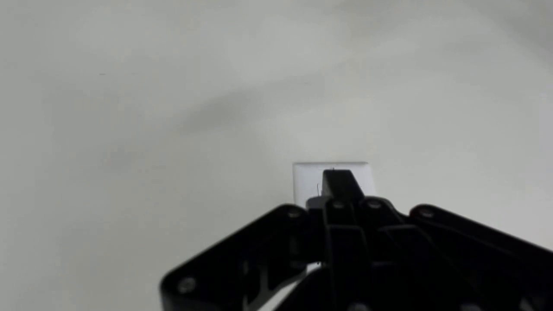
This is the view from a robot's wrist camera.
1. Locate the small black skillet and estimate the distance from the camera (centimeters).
No small black skillet visible
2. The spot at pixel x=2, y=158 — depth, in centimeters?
About 33.0 centimeters
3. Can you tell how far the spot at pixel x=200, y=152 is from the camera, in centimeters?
About 33.2 centimeters
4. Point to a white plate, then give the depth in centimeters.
x=307, y=179, 30.5 centimeters
